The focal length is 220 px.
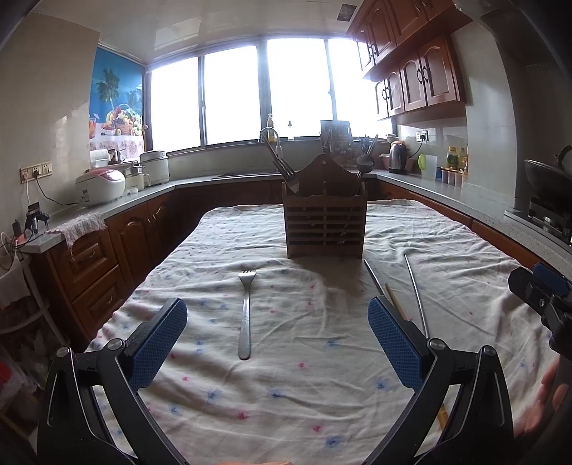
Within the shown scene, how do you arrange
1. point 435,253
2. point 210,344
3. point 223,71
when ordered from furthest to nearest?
point 223,71 → point 435,253 → point 210,344

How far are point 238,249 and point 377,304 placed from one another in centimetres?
38.2

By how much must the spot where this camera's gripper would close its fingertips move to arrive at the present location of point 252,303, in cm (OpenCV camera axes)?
(-3.1, 5.7, 15.6)

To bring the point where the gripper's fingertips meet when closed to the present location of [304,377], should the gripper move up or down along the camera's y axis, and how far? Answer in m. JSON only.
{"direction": "down", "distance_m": 0.097}

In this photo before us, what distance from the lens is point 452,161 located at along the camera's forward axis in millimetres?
1013

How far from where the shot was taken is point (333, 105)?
1844 mm

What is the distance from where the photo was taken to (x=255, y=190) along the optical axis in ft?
4.721

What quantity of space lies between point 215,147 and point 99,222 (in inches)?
55.16

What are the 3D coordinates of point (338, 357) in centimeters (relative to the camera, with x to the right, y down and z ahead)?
(6.3, 12.3, 18.9)

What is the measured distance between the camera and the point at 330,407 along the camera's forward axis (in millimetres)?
137

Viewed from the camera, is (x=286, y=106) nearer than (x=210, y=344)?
No

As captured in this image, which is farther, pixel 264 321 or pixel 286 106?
pixel 286 106

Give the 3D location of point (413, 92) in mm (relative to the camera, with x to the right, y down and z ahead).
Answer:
(923, -951, 1024)

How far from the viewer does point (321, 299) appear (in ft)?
0.929

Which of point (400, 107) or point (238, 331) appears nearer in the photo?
point (238, 331)

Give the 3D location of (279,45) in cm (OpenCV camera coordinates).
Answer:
(4.8, -196.3, 166.1)

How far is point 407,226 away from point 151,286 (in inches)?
24.03

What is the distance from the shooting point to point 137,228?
1056 mm

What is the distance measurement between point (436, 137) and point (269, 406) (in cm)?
186.5

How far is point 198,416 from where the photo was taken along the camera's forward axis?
0.129 metres

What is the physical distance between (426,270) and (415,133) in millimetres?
1821

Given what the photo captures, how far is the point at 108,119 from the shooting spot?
4.392 feet

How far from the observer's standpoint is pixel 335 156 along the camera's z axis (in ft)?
5.564

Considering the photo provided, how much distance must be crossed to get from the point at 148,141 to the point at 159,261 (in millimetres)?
1570

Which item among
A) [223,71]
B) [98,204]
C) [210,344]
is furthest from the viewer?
[223,71]

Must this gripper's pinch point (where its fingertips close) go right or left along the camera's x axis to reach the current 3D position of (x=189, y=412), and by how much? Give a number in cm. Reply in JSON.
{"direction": "left", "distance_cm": 7.3}

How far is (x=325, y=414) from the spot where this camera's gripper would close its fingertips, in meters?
0.118
